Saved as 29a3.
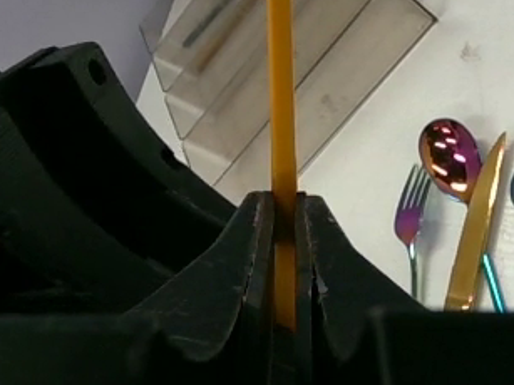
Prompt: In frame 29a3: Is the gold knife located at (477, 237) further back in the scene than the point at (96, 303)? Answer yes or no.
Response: Yes.

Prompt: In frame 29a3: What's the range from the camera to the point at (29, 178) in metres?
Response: 0.145 metres.

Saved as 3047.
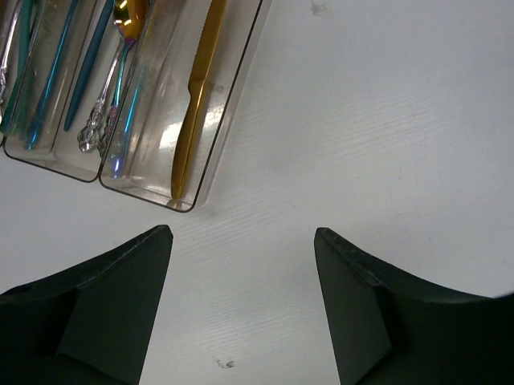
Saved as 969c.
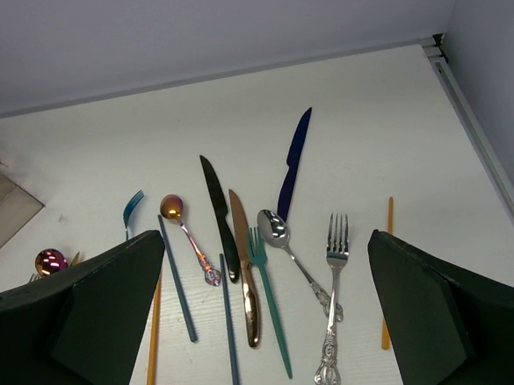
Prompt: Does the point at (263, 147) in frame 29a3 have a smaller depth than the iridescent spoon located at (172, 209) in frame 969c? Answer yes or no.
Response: No.

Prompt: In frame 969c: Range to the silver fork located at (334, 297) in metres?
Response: 0.394 metres.

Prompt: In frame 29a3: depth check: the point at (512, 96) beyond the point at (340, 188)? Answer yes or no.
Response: No.

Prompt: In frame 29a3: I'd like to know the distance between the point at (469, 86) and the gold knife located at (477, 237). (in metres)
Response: 0.109 metres.

